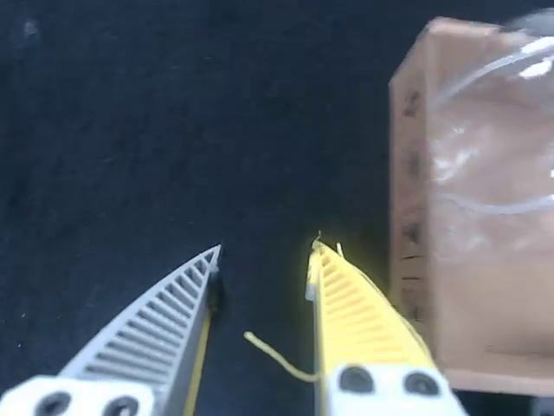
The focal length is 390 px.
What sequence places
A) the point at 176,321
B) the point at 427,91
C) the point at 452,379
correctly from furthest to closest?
1. the point at 427,91
2. the point at 452,379
3. the point at 176,321

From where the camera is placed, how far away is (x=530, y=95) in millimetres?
217

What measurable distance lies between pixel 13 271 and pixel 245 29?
18.4cm

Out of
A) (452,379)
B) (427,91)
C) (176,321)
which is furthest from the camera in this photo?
(427,91)

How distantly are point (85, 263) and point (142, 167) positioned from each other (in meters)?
0.057

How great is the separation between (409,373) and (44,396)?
0.224 ft

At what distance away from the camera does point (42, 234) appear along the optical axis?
0.663 ft

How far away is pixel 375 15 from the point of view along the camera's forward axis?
246 mm

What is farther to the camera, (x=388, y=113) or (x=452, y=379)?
(x=388, y=113)

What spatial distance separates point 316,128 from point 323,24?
6.9cm

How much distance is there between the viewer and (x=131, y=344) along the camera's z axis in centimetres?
8.9

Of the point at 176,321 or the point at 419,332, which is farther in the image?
the point at 419,332

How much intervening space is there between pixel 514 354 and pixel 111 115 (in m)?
0.246

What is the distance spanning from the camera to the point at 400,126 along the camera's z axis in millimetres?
212

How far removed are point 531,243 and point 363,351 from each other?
17.6cm

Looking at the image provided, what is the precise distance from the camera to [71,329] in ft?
0.627

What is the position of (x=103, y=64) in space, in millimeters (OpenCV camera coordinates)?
(-95, -80, 228)

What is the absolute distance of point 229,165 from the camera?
0.217 meters

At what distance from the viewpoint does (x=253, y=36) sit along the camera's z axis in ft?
0.781

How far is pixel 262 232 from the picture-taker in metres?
0.208

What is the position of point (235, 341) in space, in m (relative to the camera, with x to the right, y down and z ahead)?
(-0.016, 0.068, 0.193)

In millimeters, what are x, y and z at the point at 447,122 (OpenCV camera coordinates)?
(103, -46, 227)
